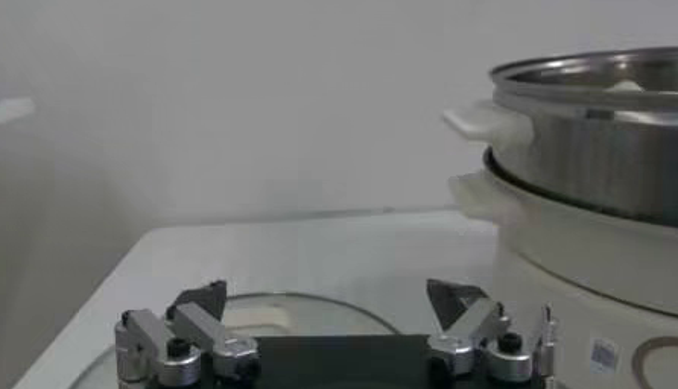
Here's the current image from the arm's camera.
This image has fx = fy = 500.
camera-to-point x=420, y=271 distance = 56.1cm
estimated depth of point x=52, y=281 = 75.0cm
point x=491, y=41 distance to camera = 65.4cm
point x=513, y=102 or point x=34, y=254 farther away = point x=34, y=254
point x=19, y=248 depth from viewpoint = 73.0cm
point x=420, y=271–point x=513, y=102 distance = 26.1cm
